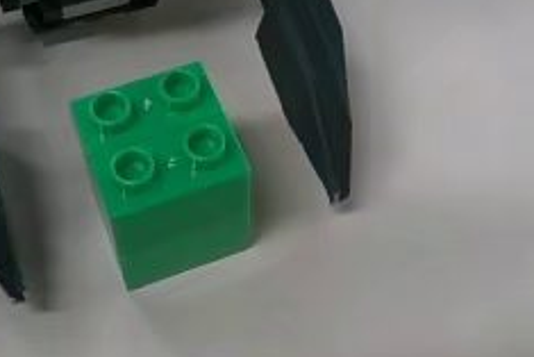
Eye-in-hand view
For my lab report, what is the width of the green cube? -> approximately 31 millimeters
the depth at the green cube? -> approximately 192 millimeters
